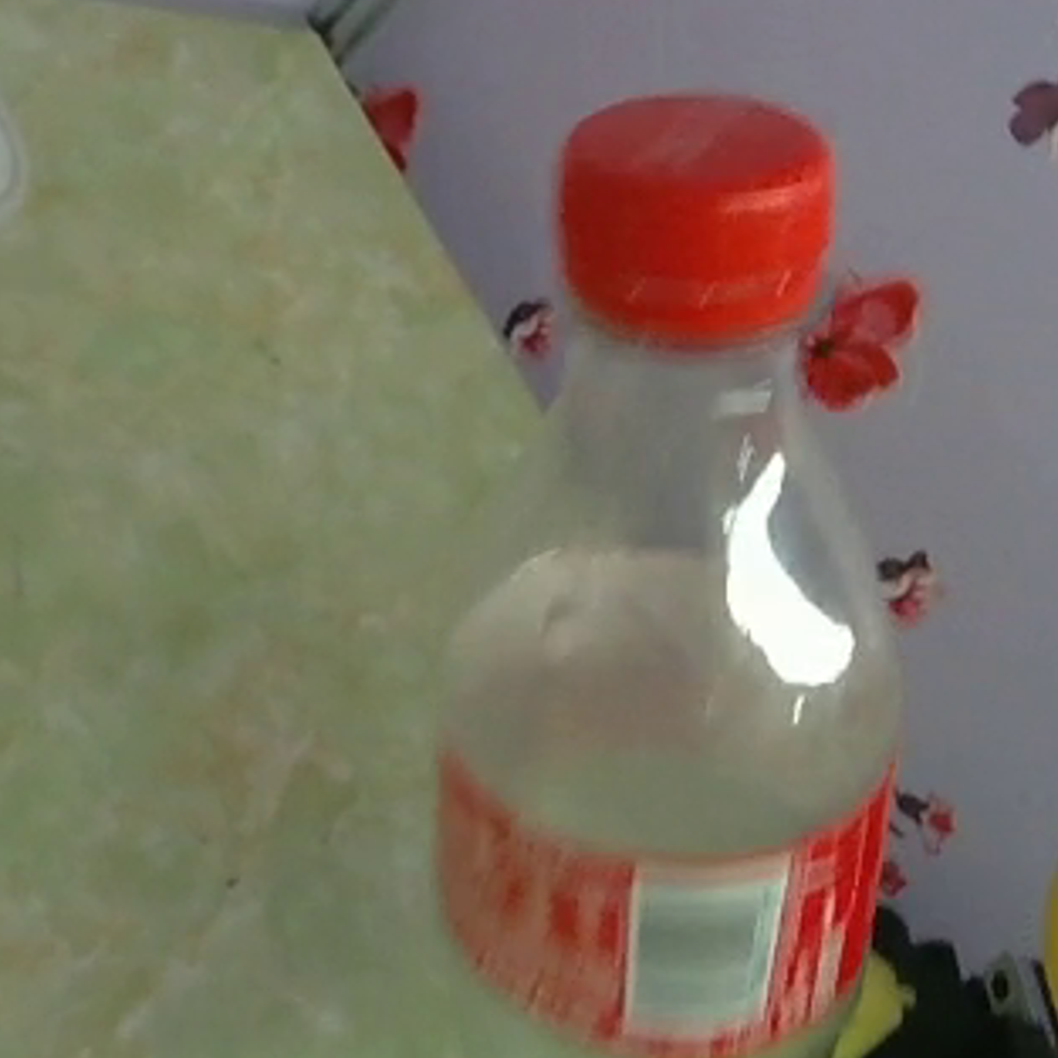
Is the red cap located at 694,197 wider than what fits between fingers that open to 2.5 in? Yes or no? No.
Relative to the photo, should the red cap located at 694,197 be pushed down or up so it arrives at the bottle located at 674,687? Down.
